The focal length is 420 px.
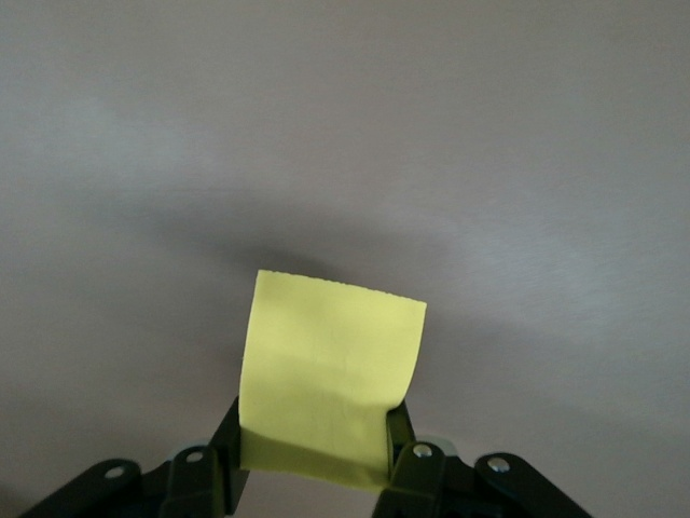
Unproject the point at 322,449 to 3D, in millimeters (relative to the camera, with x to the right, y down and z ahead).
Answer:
(-8, 60, 131)

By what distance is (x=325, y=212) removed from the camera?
0.264 m

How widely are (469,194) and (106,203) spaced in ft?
0.792

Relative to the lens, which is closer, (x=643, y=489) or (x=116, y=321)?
(x=643, y=489)

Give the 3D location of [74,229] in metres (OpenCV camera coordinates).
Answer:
(-0.190, -0.022, 0.288)

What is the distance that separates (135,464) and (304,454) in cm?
4.8

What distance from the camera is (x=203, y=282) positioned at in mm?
276

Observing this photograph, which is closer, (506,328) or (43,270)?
(506,328)

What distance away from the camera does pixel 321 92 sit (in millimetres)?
263

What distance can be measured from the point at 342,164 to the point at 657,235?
0.189 meters

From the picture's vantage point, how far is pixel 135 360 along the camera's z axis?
28.4cm

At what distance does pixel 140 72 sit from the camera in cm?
27.9

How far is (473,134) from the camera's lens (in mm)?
251

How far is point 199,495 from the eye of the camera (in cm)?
9.1

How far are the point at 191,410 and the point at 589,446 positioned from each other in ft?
0.825

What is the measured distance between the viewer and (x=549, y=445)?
24.9 cm

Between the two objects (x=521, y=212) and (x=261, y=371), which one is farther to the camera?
(x=521, y=212)

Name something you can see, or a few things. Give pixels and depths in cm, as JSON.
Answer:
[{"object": "yellow block", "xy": [329, 372], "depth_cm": 13.5}]
